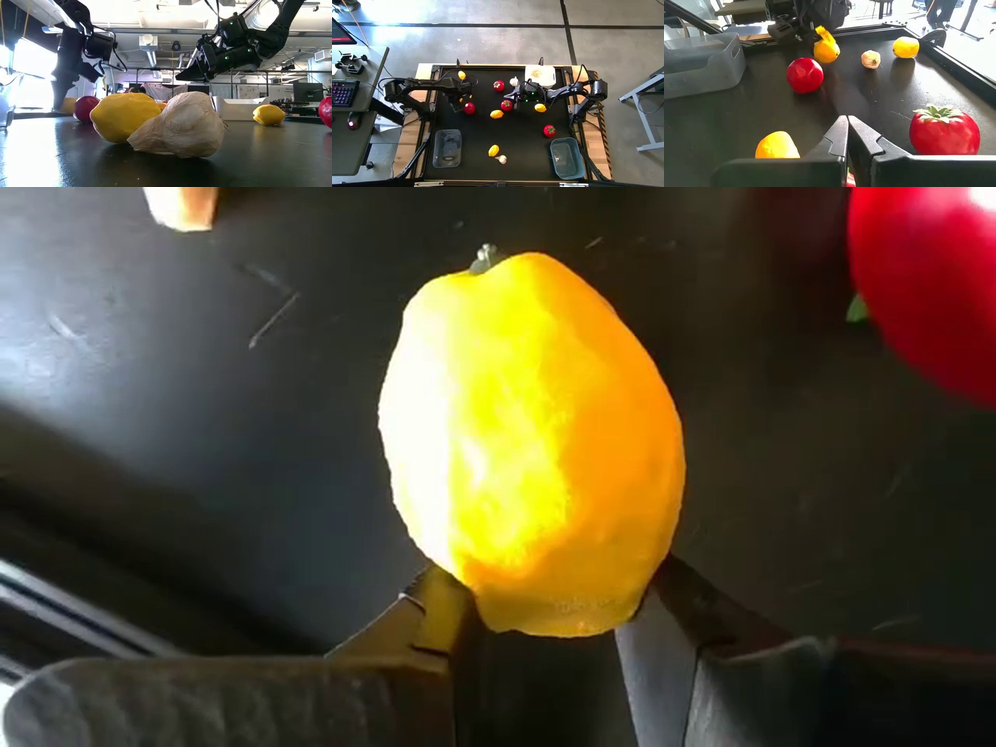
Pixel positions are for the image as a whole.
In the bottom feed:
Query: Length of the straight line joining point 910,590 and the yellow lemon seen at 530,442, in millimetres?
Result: Around 135 millimetres, point to point.
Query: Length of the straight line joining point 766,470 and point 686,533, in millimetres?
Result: Around 27 millimetres, point to point.
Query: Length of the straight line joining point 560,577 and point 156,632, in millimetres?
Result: Around 175 millimetres, point to point.
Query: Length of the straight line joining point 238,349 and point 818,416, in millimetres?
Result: Around 154 millimetres, point to point.
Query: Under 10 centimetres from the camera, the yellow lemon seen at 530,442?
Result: Yep
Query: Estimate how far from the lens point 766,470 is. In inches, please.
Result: The depth is 5.1 inches.
